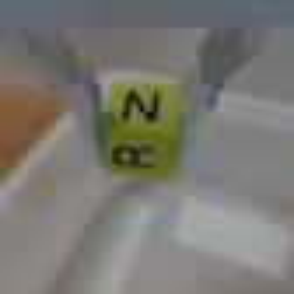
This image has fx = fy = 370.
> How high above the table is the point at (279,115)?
Its height is 9.8 cm.
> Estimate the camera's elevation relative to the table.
It's 29.1 cm up.
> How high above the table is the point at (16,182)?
Its height is 9.8 cm.
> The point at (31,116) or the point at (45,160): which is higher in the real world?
It's the point at (45,160).
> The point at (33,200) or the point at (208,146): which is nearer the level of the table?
It's the point at (208,146).
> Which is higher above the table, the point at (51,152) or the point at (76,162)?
The point at (51,152) is higher.
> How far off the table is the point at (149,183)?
Its height is 0.0 cm.
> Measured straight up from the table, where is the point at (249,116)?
Its height is 9.4 cm.
